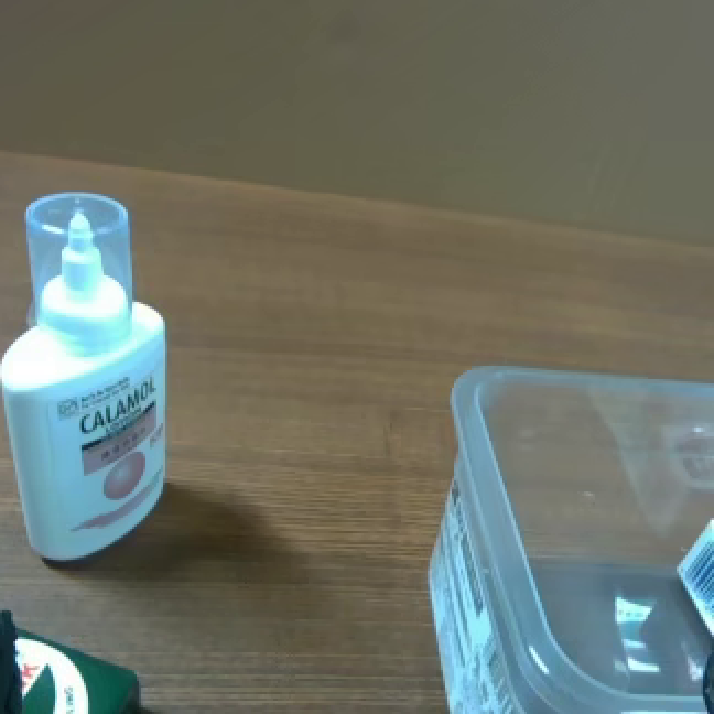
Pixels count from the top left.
1. Which direction in the camera image, right or left, would you advise sending the gripper so it ends up farther from the white Calamol bottle at (84, 364)?
(A) right
(B) left
(A)
2. Splitting the photo down the middle, which half would be safe to throw away if the part of the container at (602, 463) is needed, right or left?
(A) right
(B) left
(B)
3. Someone who gets it wrong says the white Calamol bottle at (84, 364) is on which side of the gripper in the camera view, left or right?
(A) right
(B) left
(A)
